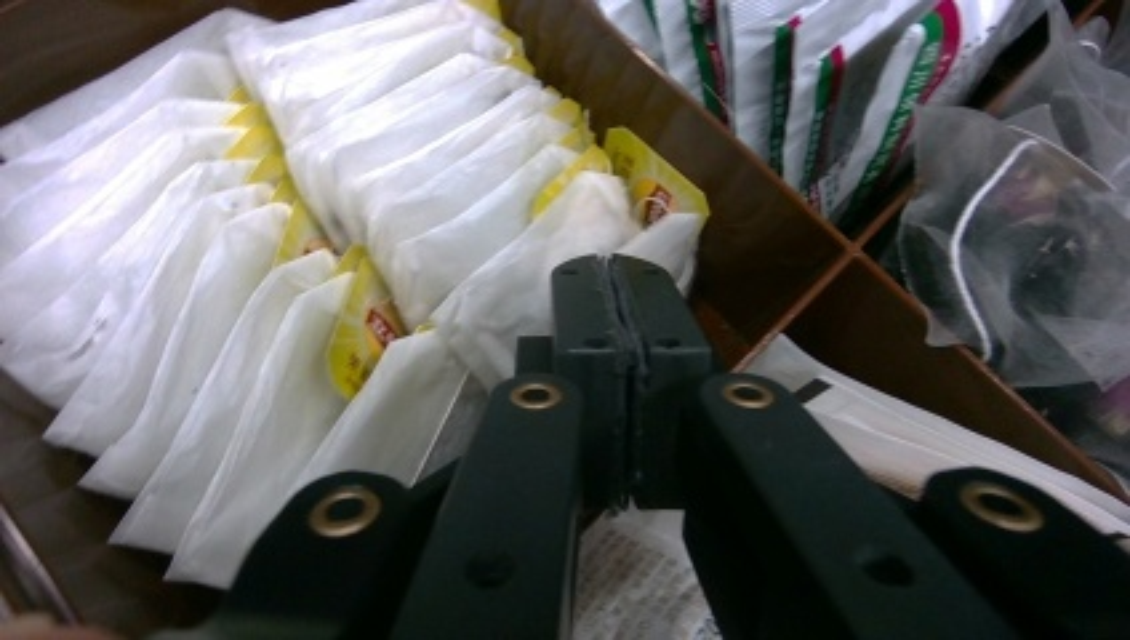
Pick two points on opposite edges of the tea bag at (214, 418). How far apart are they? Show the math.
Real size ≈ 5.5 cm
Edge pixels: (141, 546), (310, 253)
Size in the image = √((310 - 141)² + (546 - 253)²) = 338 px
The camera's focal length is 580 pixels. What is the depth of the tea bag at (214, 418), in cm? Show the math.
Depth = focal length · real size / size in the image = 580 · 5.5 / 338 = 9.4 cm
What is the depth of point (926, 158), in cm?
10.4
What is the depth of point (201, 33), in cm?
11.7
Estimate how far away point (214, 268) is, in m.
0.10
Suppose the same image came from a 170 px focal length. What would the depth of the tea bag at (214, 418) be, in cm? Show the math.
Depth = focal length · real size / size in the image = 170 · 5.5 / 338 = 2.8 cm
